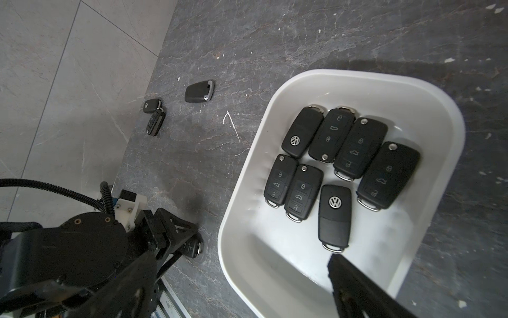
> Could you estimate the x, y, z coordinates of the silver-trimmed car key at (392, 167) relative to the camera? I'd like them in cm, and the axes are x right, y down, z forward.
(14.9, 0.8, 17.8)
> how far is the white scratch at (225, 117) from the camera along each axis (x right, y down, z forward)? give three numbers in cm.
(-3.7, -7.4, 34.2)
